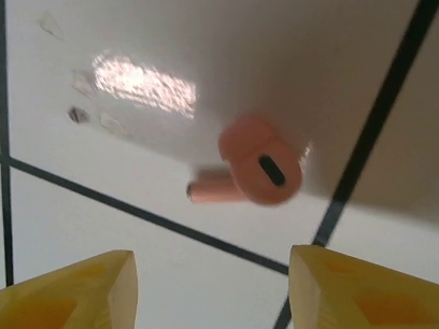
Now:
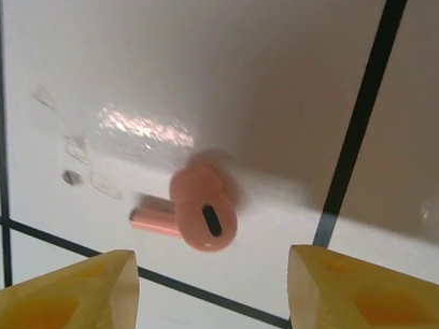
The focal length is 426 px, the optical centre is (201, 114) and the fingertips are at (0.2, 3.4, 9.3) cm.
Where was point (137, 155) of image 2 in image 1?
[147, 95]
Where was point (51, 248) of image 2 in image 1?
[53, 189]
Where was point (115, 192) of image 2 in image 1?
[123, 133]
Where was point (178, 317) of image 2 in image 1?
[182, 262]
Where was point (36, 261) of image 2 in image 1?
[37, 202]
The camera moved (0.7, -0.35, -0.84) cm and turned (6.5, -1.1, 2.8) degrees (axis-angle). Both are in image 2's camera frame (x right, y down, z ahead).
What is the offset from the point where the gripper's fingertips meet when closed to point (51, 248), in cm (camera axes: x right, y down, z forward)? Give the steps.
In image 1: (53, 189)
Lens distortion: small, but the shift is too small to rely on once the turn is undone
Depth ≈ 14.3 cm
Right of the camera = (x − centre x) × depth / focal length = (51 − 201) × 14.3 / 426 = -5.0 cm
Down from the camera = (y − centre y) × depth / focal length = (248 − 114) × 14.3 / 426 = 4.5 cm
From the fingertips = (right, down, depth) − fingertips = (-5.0, 4.5, 14.3) − (0.2, 3.4, 9.3) = (-5.2, 1.1, 5.0) cm
Between the fingers? no
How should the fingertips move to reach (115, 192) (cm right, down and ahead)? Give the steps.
In image 1: (123, 133)
Lens distortion: small
Without the rotation = (123, 133) rotated by (-6.5, 1.1, -2.8) degrees = (133, 185)
Shift in x = 133 − 115 = 18 px
Pixels from centre = 133 − 201 = -68 px
Depth = (focal length × move right − pixels from centre × move ahead) / shift = (426 × 0.7 − (-68) × (-0.84)) / 18 = (298.2 − 57.12) / 18 = 241.08 / 18 = 13.4 cm
Right of the camera = (x − centre x) × depth / focal length = (115 − 201) × 13.4 / 426 = -2.7 cm
Down from the camera = (y − centre y) × depth / focal length = (192 − 114) × 13.4 / 426 = 2.5 cm
From the fingertips = (right, down, depth) − fingertips = (-2.7, 2.5, 13.4) − (0.2, 3.4, 9.3) = (-2.9, -0.9, 4.1) cm
Between the fingers? no
